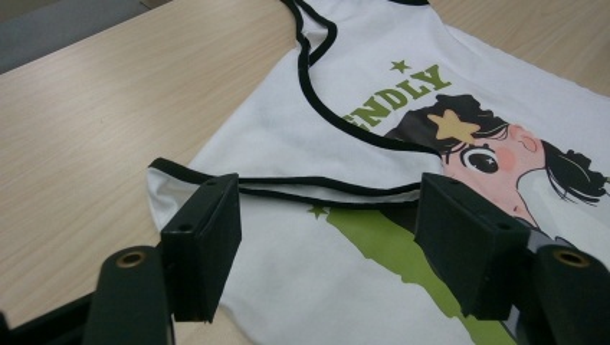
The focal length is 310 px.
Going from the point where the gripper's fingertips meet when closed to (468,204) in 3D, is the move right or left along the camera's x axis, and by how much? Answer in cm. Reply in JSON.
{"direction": "right", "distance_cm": 3.2}

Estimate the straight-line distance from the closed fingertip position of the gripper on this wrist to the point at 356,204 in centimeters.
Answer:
9.0

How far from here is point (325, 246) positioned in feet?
0.617

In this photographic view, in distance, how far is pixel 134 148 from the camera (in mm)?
247

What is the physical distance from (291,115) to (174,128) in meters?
0.098

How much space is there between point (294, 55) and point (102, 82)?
0.187 m

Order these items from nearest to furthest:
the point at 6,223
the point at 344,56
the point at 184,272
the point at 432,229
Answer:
the point at 184,272
the point at 432,229
the point at 6,223
the point at 344,56

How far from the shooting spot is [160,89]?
288mm

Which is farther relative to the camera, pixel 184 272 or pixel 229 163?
pixel 229 163

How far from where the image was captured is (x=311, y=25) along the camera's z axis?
1.100ft

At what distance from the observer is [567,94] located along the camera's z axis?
25.4 centimetres

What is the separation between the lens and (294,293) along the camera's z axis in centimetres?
17.3

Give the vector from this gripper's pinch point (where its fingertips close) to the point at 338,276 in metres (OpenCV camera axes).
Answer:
(0.010, 0.052, 0.064)

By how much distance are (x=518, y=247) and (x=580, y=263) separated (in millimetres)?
10

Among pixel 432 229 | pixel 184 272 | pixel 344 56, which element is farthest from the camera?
pixel 344 56

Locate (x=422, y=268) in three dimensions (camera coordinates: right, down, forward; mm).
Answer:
(67, 54, 178)

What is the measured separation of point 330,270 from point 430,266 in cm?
5.8

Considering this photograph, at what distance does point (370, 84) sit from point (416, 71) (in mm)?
46

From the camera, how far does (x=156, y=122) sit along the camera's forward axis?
26.2 cm

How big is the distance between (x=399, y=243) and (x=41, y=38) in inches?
87.38

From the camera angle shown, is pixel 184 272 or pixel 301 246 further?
pixel 301 246

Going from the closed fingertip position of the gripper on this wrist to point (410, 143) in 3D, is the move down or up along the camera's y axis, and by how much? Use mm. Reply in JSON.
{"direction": "up", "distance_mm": 29}

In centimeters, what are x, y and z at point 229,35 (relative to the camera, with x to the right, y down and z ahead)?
(-8.2, -14.9, 33.7)

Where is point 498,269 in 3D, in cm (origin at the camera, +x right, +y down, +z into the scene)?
(4.3, 2.1, 6.9)

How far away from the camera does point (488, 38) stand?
0.311 meters

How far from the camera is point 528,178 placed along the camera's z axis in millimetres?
210

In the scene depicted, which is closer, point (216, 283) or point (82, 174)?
point (216, 283)
